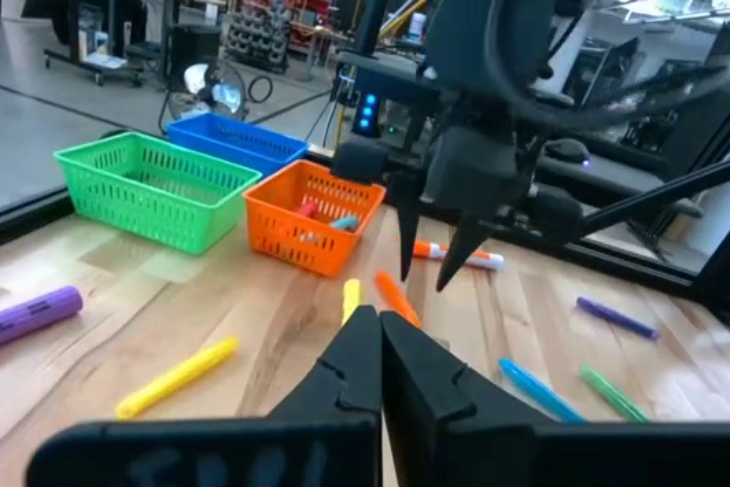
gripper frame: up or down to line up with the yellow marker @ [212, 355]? Down.
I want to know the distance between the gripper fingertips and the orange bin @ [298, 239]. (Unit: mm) About 297 mm.
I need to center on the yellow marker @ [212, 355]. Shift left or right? Left.
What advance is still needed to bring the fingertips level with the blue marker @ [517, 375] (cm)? About 19.8 cm.
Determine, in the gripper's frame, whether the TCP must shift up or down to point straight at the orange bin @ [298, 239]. Down.
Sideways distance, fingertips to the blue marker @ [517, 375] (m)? Right 0.127 m.
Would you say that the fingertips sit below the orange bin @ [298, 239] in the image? Yes.
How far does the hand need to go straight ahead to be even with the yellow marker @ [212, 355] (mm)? About 148 mm.
